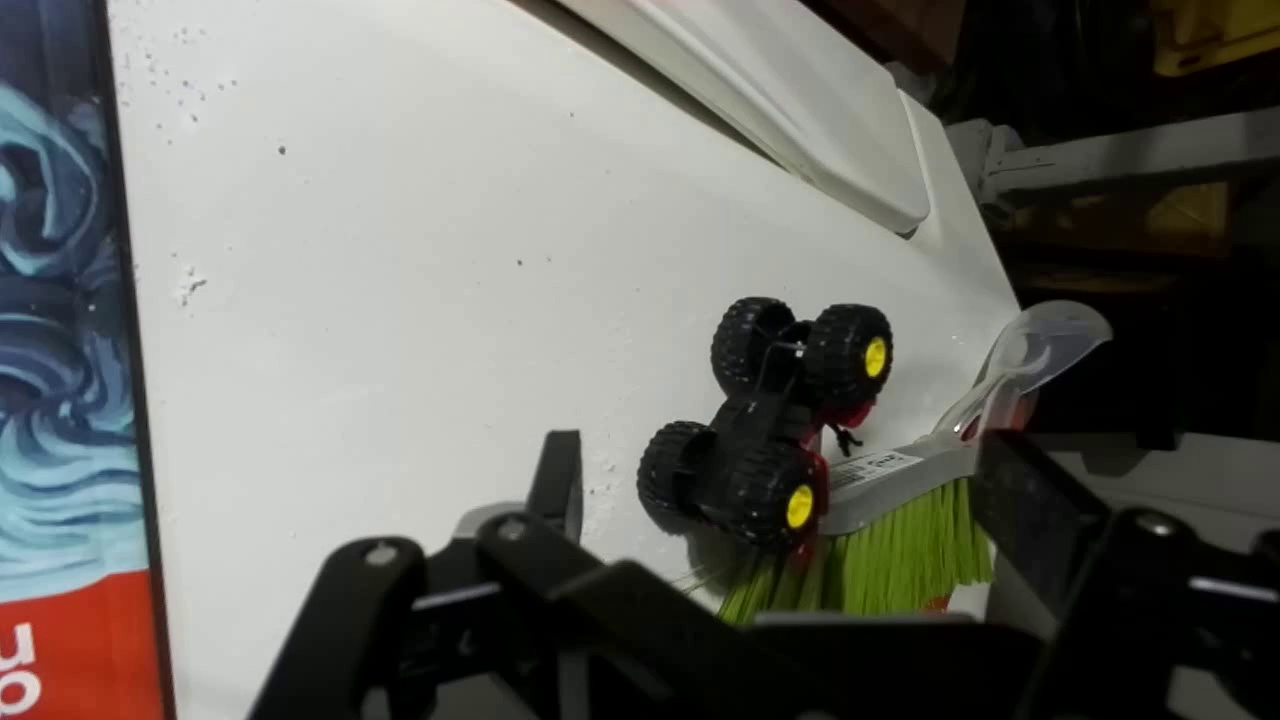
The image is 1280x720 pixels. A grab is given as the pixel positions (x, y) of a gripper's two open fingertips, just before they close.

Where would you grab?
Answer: [[713, 549], [813, 294]]

